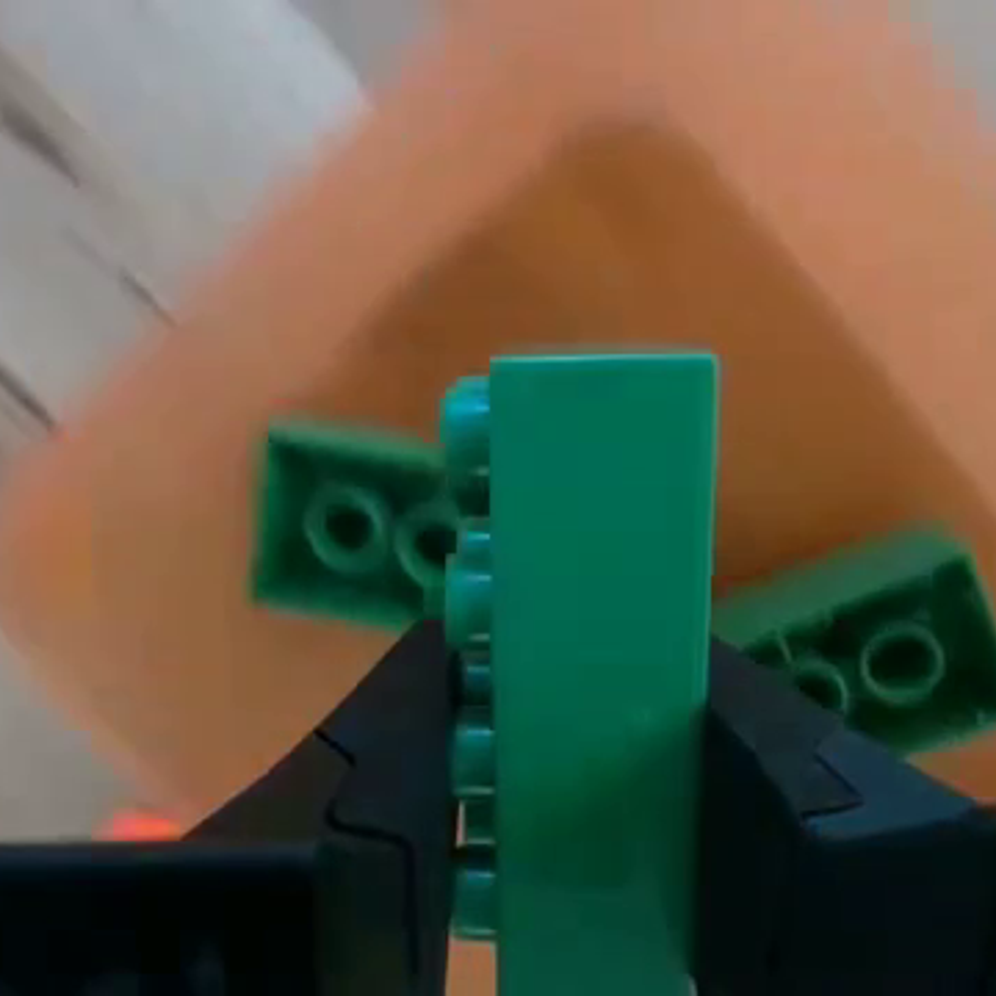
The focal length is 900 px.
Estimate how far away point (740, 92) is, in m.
0.15
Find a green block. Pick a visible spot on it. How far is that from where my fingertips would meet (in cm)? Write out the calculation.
Where the fingertips would meet: pixel (548, 654), depth ≈ 10.9 cm
Green block: pixel (355, 529), depth ≈ 15.6 cm
Ahead = object depth - fingertip depth = 15.6 - 10.9 = 4.7 cm
Right of the fingertips ≈ -2.9 cm
Down from the fingertips ≈ -1.4 cm
Straight-line distance = sqrt(ahead^2 + right^2 + down^2) = sqrt(4.7^2 + (-2.9)^2 + (-1.4)^2) = 5.7 cm
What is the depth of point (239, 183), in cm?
16.5
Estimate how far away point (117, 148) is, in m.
0.17
